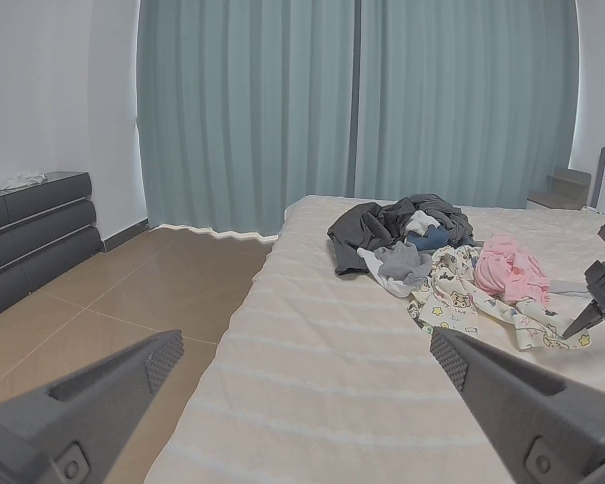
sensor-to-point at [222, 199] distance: 1.9 metres.
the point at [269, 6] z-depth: 1.3 metres.
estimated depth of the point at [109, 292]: 1.2 metres.
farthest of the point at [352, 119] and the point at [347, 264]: The point at [352, 119].
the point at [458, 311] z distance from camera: 0.5 metres.
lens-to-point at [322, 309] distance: 0.6 metres.
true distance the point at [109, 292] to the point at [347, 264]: 1.3 metres.
